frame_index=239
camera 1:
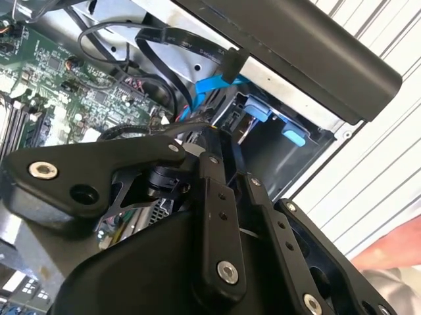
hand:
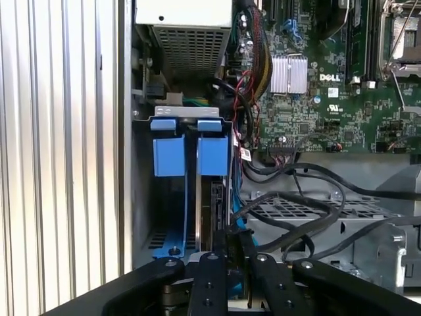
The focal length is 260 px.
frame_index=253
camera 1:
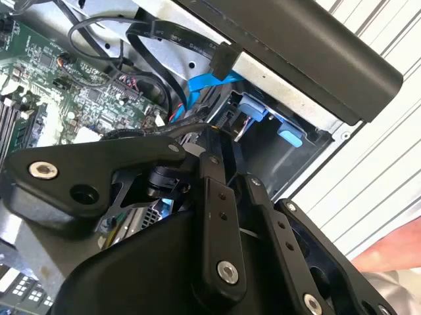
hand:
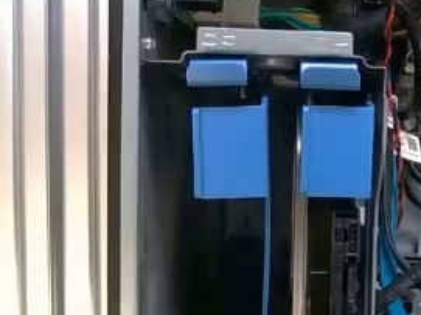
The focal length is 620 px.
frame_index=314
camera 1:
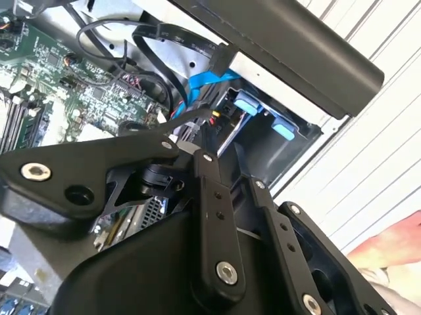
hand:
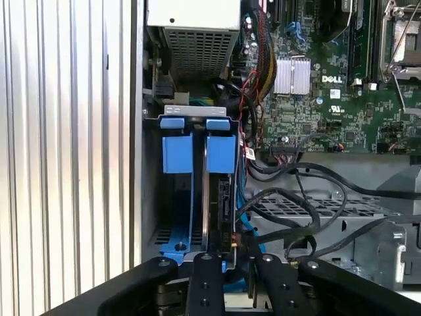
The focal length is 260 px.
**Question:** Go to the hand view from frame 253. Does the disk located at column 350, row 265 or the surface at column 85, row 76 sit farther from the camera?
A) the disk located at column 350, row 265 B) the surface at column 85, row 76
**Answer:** B

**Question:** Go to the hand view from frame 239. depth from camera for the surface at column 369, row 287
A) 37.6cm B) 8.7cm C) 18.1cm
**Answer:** B

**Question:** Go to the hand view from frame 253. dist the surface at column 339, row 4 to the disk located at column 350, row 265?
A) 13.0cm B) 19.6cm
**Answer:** A

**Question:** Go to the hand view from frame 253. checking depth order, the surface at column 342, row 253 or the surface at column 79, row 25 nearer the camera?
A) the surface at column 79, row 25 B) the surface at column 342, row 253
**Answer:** B

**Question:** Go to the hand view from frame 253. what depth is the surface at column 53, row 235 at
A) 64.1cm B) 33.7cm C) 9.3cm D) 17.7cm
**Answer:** B

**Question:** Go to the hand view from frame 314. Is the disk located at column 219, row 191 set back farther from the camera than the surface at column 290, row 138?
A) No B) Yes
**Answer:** A

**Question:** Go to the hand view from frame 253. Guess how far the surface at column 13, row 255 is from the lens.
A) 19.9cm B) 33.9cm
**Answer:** B

